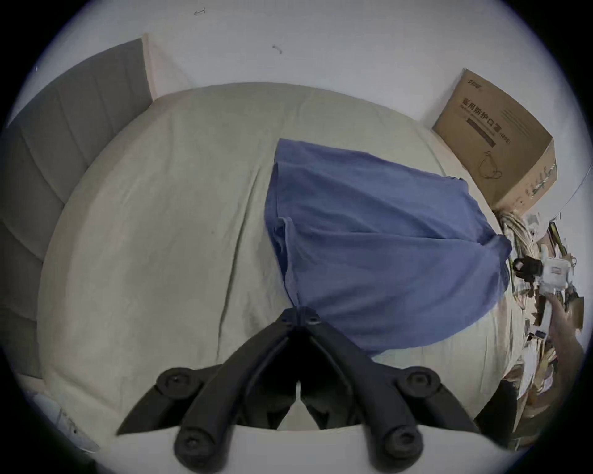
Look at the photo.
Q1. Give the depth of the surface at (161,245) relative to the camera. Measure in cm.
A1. 18.0 centimeters

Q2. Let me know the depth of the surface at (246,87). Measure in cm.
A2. 49.4 centimeters

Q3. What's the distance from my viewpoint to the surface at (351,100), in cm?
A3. 56.0 centimeters

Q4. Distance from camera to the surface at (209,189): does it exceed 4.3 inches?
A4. yes

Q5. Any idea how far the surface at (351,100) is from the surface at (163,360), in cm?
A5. 90.5 centimeters

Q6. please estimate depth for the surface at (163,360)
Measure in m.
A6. 0.120 meters

